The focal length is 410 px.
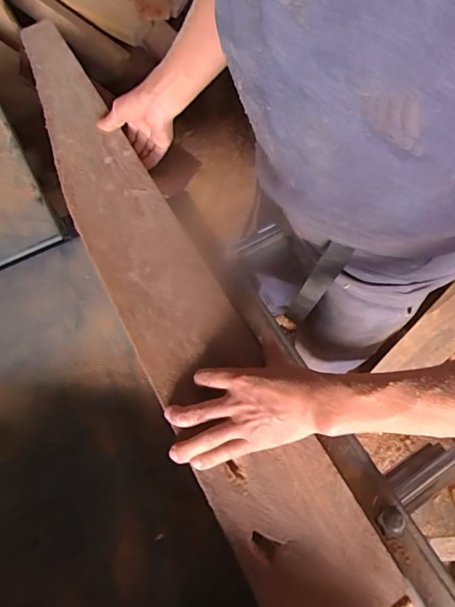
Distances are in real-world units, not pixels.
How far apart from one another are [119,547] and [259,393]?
0.226m

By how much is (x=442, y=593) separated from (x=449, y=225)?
39.1cm

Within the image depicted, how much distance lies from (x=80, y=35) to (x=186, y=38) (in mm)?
938

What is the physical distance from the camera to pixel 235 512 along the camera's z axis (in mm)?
423

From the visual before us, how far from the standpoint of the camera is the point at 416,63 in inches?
7.67

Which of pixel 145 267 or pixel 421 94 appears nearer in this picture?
pixel 421 94

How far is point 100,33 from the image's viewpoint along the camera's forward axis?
128.7cm

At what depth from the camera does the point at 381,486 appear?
0.460 m

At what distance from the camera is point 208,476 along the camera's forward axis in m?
0.441

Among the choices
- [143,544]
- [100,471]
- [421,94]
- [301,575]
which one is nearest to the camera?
[421,94]

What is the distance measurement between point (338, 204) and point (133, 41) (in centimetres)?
131.7

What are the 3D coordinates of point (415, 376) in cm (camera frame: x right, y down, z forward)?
(16.0, 6.2, 33.5)

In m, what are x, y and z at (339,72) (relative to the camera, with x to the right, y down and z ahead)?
(0.066, -0.134, 0.231)

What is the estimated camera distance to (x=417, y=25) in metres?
0.182

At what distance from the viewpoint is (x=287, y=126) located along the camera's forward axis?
0.301 m

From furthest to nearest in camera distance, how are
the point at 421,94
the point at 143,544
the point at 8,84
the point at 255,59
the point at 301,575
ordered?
the point at 8,84 → the point at 143,544 → the point at 301,575 → the point at 255,59 → the point at 421,94

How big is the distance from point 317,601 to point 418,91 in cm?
42.6

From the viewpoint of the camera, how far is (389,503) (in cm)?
45.1

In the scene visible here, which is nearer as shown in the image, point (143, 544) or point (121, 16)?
point (143, 544)

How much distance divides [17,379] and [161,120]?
1.367 feet

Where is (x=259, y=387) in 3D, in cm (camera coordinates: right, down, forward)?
(3.5, 8.6, 42.5)

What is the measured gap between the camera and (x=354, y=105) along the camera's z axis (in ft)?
0.788

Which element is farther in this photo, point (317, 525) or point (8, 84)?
point (8, 84)
